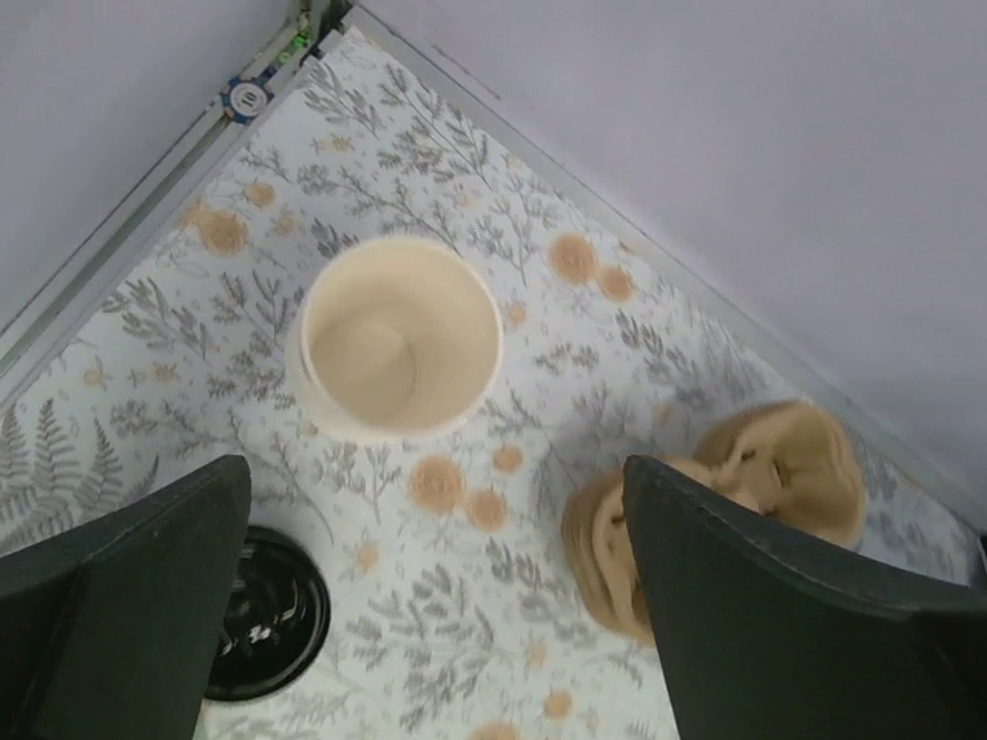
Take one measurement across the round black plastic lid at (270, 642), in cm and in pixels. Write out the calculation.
Actual size ≈ 8.5 cm
Endpoints: (256, 697), (297, 544)
Apparent size = sqrt((297 - 256)^2 + (697 - 544)^2) = 158 px
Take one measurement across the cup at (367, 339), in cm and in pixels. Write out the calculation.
Actual size ≈ 9.4 cm
Endpoints: (287, 339), (501, 339)
Apparent size = 501 - 287 = 214 px
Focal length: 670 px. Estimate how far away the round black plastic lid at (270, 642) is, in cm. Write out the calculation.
Depth = focal length * actual size / apparent size = 670 * 8.5 / 158 = 36.0 cm
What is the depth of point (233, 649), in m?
0.356
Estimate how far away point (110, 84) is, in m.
0.358
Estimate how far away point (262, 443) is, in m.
0.431
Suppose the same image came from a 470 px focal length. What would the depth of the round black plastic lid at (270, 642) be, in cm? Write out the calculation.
Depth = focal length * actual size / apparent size = 470 * 8.5 / 158 = 25.3 cm
